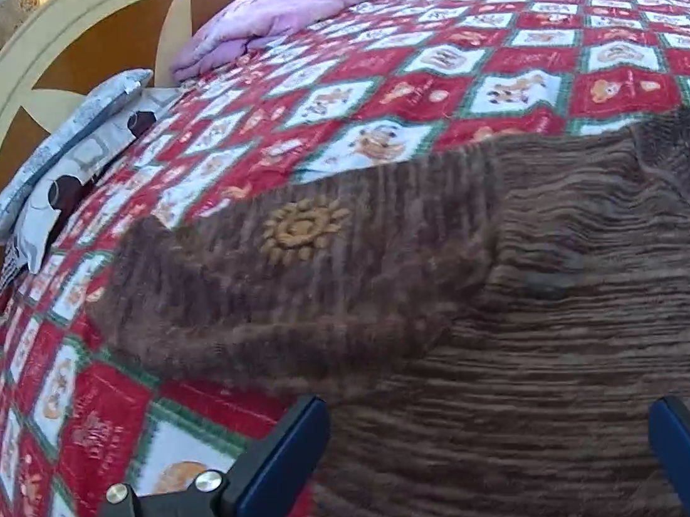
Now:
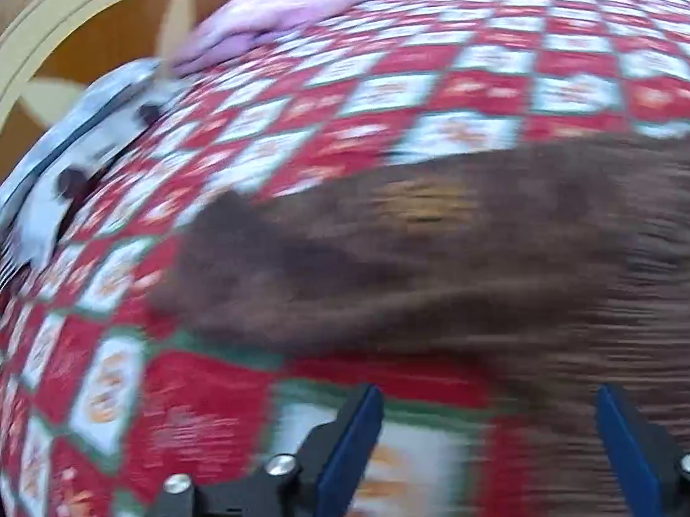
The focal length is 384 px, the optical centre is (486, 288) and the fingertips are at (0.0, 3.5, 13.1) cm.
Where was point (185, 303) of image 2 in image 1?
[107, 321]
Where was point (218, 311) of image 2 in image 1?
[123, 332]
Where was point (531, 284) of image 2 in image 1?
[372, 325]
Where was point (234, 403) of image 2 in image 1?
[125, 414]
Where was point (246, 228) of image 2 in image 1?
[150, 255]
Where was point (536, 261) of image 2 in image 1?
[384, 297]
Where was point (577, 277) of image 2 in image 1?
[423, 318]
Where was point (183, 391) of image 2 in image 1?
[97, 400]
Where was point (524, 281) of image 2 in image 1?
[366, 320]
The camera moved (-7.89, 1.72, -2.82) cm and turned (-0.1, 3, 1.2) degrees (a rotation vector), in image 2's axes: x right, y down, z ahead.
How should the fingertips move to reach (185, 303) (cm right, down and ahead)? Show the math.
In image 1: (107, 321)
Lens distortion: too large to triangulate
Depth by eye ≈ 16.9 cm
Right of the camera ≈ -17.1 cm
Down from the camera ≈ 0.8 cm
Offset = (right, down, depth) - fingertips = (-17.1, 0.8, 16.9) - (0.0, 3.5, 13.1) = (-17.1, -2.7, 3.8) cm
Between the fingers? no
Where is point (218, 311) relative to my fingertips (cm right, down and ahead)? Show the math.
In image 1: (123, 332)
Lens distortion: too large to triangulate
Depth by eye ≈ 16.5 cm
Right of the camera ≈ -14.0 cm
Down from the camera ≈ 1.2 cm
Offset = (right, down, depth) - fingertips = (-14.0, 1.2, 16.5) - (0.0, 3.5, 13.1) = (-14.0, -2.3, 3.4) cm
Between the fingers? no
